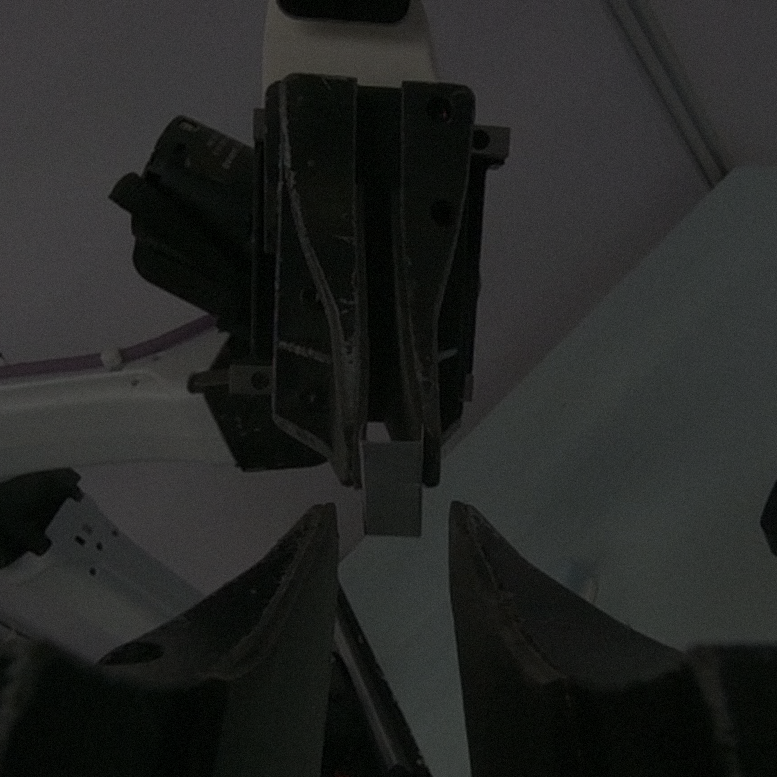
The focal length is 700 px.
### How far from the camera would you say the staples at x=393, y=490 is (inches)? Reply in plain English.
That's 6 in.

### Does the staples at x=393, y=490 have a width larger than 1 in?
no

